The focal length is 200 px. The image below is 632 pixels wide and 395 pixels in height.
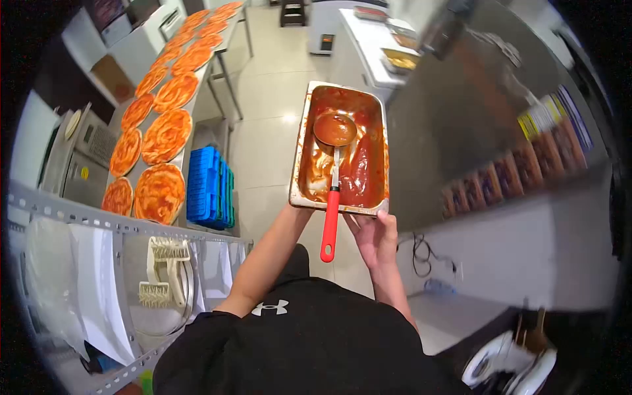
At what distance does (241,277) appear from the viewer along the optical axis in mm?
322

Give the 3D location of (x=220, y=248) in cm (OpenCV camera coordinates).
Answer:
(-42.1, 16.9, 78.5)

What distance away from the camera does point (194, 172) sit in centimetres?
79.0

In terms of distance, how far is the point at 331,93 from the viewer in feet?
1.21

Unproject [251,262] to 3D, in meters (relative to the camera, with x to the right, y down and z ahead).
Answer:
(-0.116, 0.093, 0.330)

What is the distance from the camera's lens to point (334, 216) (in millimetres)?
285

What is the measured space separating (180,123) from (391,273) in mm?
838

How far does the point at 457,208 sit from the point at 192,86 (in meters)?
1.10

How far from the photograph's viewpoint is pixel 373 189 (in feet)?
1.10

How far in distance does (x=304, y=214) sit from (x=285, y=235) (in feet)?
0.17

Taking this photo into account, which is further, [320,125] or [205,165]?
[205,165]

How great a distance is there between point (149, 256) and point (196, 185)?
1.531ft

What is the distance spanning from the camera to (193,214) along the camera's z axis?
0.76 m

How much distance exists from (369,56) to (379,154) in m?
0.79

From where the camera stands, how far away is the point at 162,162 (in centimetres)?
55.2

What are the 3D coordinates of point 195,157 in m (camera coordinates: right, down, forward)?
(-0.579, -0.245, 0.802)

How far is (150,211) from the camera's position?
51.8 centimetres

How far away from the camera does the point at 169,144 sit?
22.42 inches

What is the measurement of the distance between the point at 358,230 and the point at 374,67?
0.81 metres
